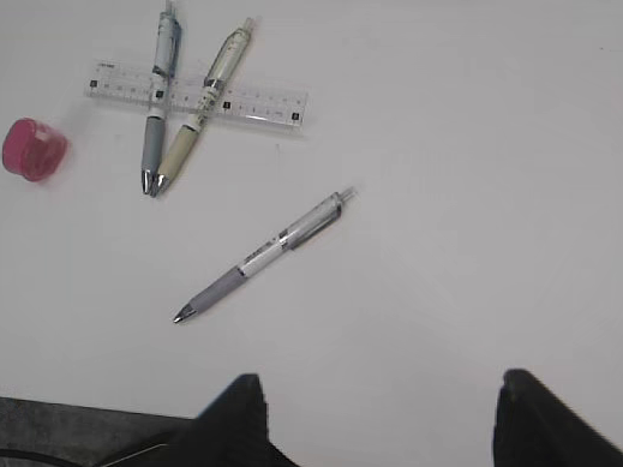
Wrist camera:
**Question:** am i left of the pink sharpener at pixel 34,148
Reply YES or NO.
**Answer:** NO

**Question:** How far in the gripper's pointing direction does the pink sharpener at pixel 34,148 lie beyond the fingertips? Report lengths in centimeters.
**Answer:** 30.8

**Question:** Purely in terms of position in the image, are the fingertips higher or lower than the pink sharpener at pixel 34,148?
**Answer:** lower

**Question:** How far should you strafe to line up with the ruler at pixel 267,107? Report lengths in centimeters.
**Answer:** left 7.1

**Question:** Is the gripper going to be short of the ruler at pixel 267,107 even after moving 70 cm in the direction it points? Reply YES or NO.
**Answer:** NO

